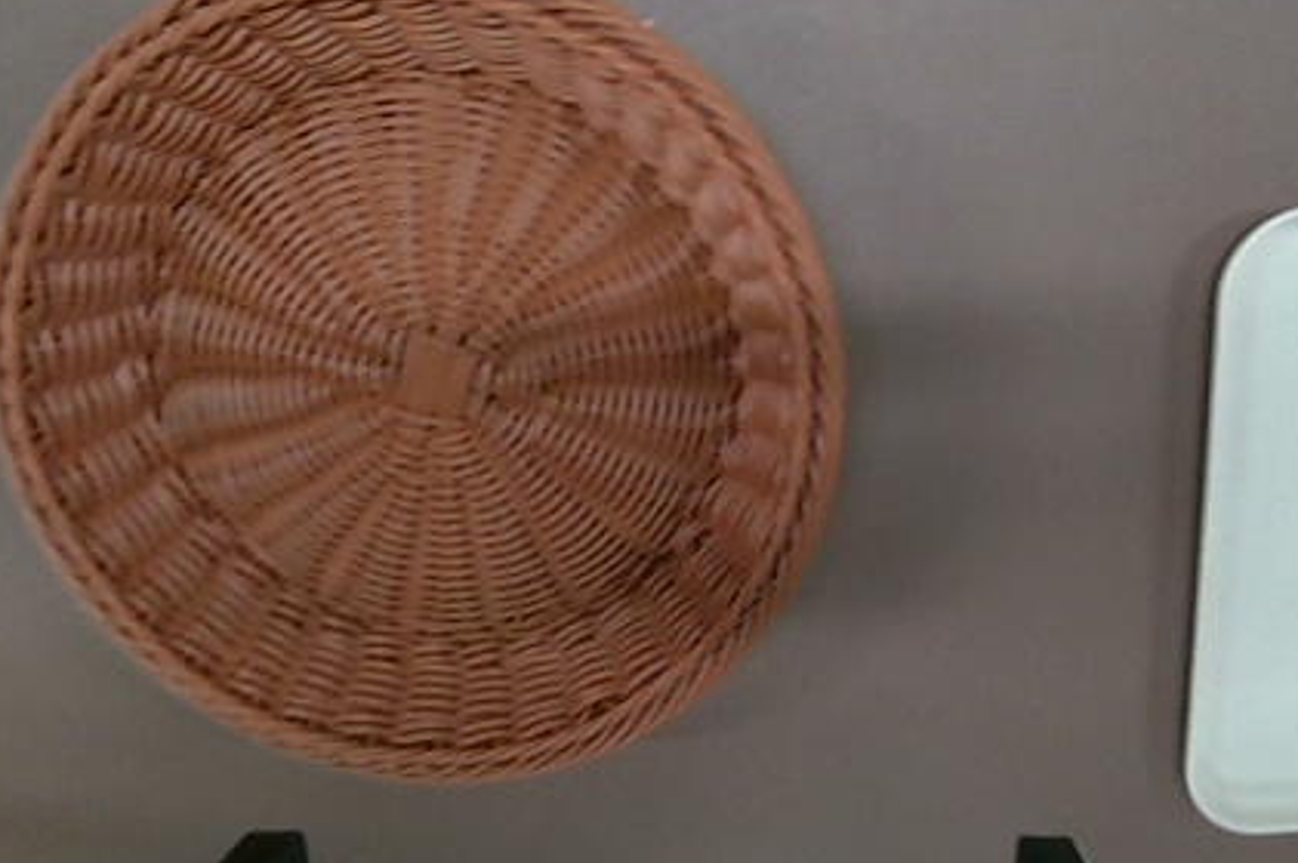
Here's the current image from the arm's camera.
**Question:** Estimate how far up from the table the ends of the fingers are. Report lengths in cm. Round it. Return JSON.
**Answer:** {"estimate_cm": 31}

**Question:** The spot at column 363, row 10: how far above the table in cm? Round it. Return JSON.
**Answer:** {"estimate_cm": 5}

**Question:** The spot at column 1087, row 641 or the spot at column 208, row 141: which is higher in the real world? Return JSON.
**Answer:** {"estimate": "spot at column 208, row 141"}

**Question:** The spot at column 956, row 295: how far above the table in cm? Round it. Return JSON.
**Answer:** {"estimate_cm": 0}

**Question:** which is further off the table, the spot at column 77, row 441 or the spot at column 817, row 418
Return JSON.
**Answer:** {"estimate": "spot at column 817, row 418"}

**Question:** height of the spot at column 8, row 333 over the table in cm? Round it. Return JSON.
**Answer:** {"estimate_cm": 6}

